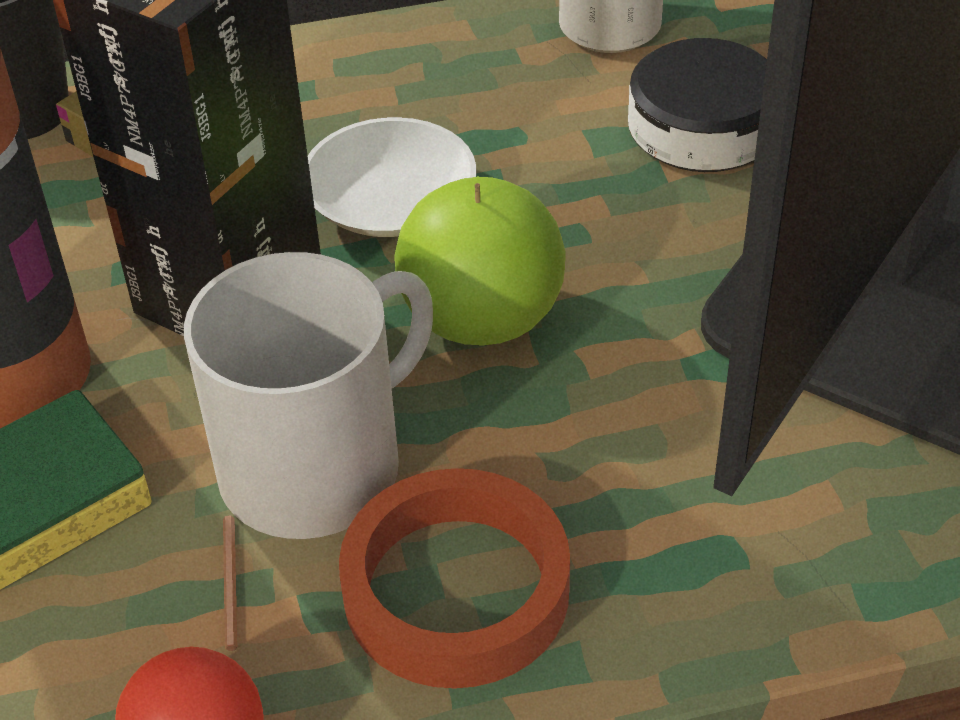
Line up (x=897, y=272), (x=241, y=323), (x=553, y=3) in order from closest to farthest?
(x=241, y=323) → (x=897, y=272) → (x=553, y=3)

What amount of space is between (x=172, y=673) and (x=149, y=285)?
0.815 feet

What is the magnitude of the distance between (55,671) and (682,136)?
428 millimetres

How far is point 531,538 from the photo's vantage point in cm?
69.7

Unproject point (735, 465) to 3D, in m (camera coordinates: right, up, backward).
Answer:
(0.097, -0.040, -0.603)

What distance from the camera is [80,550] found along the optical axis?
0.714m

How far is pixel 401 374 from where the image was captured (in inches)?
29.44

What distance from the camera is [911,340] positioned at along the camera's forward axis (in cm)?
77.5

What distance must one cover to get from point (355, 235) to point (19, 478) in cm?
23.3

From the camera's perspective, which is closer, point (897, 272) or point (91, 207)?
point (897, 272)

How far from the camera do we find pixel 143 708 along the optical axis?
59.6 cm

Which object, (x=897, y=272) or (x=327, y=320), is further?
(x=897, y=272)

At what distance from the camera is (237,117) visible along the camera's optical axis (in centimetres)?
70.5

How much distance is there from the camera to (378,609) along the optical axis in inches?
25.92

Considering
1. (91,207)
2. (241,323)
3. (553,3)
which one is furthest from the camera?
(553,3)

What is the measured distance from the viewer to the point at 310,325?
732 mm

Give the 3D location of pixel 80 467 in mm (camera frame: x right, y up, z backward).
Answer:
(-178, -48, -711)

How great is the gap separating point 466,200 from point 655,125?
16.3cm

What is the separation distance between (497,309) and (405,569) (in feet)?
0.431

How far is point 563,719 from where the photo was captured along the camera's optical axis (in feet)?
2.126

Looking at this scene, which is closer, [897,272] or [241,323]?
[241,323]

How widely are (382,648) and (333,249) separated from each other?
26.3 cm

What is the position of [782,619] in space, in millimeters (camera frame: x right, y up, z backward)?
(129, -110, -678)
